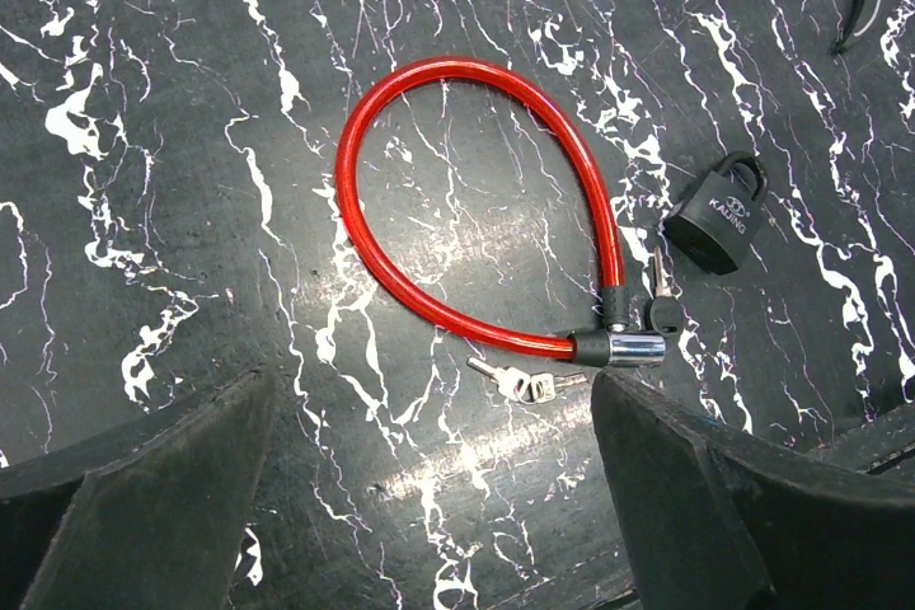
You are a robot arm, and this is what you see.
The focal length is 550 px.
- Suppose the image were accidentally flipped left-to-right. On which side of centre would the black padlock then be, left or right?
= left
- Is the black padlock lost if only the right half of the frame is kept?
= no
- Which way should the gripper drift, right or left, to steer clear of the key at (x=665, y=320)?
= left
